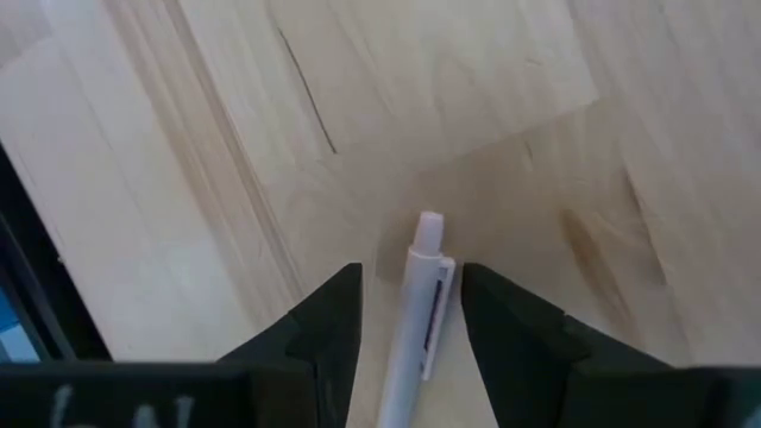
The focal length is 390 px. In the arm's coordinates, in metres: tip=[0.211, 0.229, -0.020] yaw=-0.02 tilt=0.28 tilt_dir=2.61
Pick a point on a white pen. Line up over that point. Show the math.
White pen: at (422, 303)
Going straight down, the gripper lands at: (416, 279)
Gap right in the image ≈ 0.003 m
Gap up in the image ≈ -0.002 m
Image right, in the arm's axes = (cos(yaw), sin(yaw)) = (cos(-0.02), sin(-0.02)) = (1.000, -0.020)
Image up, in the arm's axes = (-sin(yaw), cos(yaw)) = (0.020, 1.000)
Move = gap right × image right + gap up × image up = 0.003 × (1.000, -0.020) + (-0.002) × (0.020, 1.000) = (0.003, -0.002) m
Goal = tip + move = (0.211, 0.229) + (0.003, -0.002) = (0.214, 0.227) m
Distance to move = √(0.003² + (-0.002)²) = 0.004 m
Already lined up (within 0.02 m)? 0.004 < 0.02, so yes
